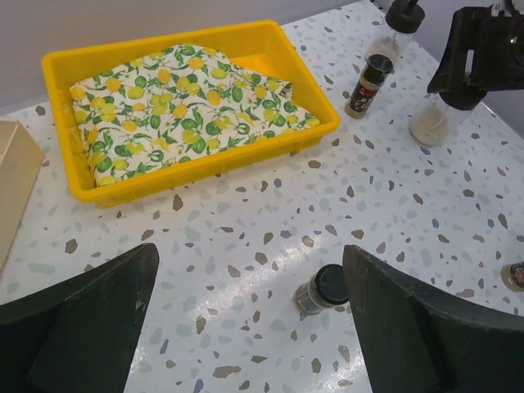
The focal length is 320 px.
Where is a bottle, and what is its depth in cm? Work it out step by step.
Position in the image: (379, 67)
Endpoints: (348, 115), (385, 56)
Size in the image = sqrt((385 - 348)^2 + (115 - 56)^2) = 70 px
Actual size ≈ 11.0 cm
Distance from the camera = focal length * actual size / size in the image = 320 * 11.0 / 70 = 50.3 cm
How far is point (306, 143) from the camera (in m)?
0.504
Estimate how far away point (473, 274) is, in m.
0.464
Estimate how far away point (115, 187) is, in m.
0.375
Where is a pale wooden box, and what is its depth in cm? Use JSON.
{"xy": [20, 153], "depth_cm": 38.6}
